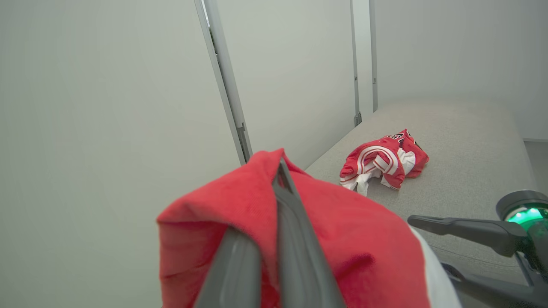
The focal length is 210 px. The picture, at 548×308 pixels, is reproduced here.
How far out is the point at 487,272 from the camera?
30.5 centimetres

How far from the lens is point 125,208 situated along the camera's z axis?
0.537 meters

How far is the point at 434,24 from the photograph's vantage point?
105.2cm

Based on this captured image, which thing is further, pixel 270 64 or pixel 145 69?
pixel 270 64

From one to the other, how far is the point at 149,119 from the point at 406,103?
1.181 metres

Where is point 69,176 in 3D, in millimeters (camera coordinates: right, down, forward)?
(-459, 67, 444)

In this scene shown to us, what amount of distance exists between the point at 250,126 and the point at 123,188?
460 mm

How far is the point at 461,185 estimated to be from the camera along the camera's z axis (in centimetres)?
44.0

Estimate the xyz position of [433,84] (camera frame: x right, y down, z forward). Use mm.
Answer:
(910, -360, 1170)

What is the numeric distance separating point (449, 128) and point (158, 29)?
3.172 feet

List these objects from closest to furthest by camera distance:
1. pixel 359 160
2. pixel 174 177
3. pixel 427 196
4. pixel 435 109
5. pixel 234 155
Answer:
pixel 427 196 < pixel 359 160 < pixel 174 177 < pixel 234 155 < pixel 435 109

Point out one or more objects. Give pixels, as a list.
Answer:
- fabric (351, 239)

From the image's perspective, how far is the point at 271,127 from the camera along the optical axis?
0.917m

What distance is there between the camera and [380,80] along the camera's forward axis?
137.5cm

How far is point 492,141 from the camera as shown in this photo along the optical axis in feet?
1.905

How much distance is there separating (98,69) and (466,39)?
149.8 cm

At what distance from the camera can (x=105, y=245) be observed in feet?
1.674

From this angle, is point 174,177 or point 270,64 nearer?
point 174,177
